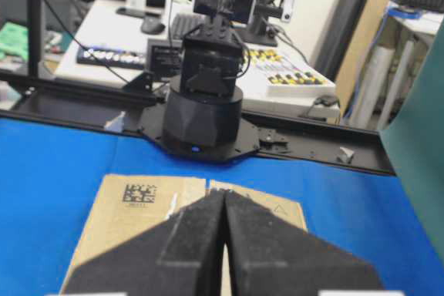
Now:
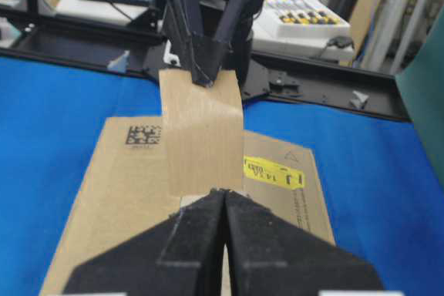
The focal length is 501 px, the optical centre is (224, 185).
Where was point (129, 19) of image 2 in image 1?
[124, 82]
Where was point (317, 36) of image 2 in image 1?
[305, 96]
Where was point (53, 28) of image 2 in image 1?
[52, 91]
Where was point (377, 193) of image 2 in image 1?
[365, 245]
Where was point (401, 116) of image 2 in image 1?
[386, 171]
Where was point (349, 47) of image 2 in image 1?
[335, 105]
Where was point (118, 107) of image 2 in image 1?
[114, 165]
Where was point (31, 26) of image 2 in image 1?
[31, 89]
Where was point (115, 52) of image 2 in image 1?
[111, 113]
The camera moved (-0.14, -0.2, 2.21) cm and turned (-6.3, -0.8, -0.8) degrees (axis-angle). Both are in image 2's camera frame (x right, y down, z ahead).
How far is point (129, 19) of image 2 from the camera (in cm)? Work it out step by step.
Match in image 1: (124, 82)
Lens distortion: small
Without the rotation = (124, 82) rotated by (6.3, 0.8, 0.8) degrees = (130, 22)
Shift in y = 22 - 19 = 3 px, too small to triangulate
Estimated depth: about 99.2 cm
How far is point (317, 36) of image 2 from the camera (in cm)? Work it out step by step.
Match in image 1: (305, 96)
Lens distortion: small
Without the rotation = (305, 96) rotated by (6.3, 0.8, 0.8) degrees = (316, 39)
Shift in y = 39 - 36 = 3 px, too small to triangulate
Estimated depth: about 123.8 cm
